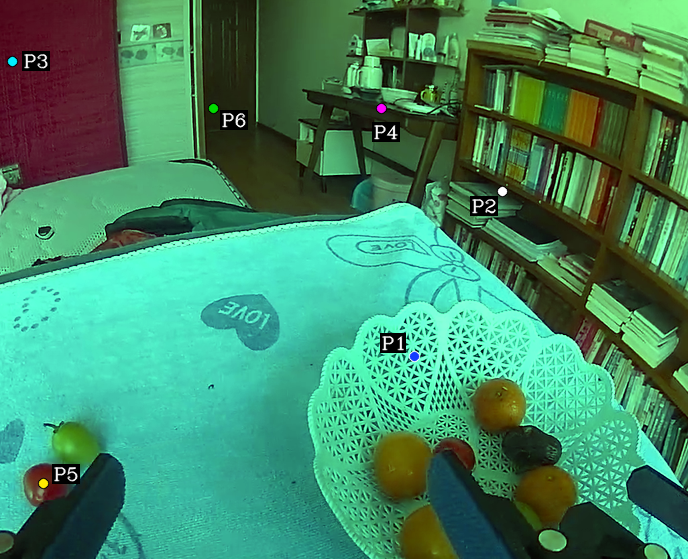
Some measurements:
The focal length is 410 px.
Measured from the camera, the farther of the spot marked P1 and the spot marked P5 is the spot marked P1.
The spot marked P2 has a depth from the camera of 1.7 m.
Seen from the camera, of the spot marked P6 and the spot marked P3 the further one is the spot marked P6.
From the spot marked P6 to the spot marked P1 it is 5.3 m.
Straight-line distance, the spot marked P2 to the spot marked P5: 1.9 m.
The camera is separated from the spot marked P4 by 1.8 m.
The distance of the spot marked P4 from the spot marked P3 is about 2.4 m.
